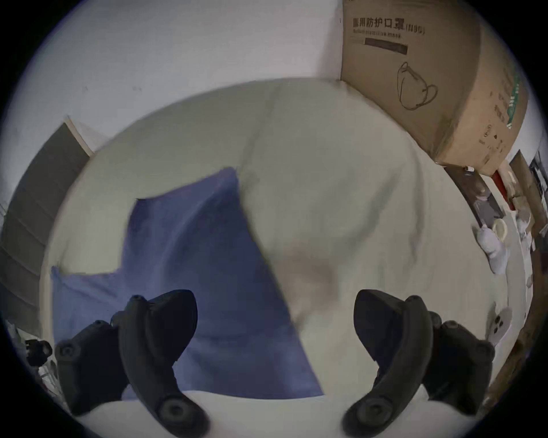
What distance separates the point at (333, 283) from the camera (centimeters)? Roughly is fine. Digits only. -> 13
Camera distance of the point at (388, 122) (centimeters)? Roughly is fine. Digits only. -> 28
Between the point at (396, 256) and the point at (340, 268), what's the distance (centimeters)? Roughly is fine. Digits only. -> 7
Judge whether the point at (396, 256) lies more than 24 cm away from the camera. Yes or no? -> no
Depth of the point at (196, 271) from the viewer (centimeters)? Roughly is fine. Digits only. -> 14
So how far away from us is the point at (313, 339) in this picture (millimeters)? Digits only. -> 107
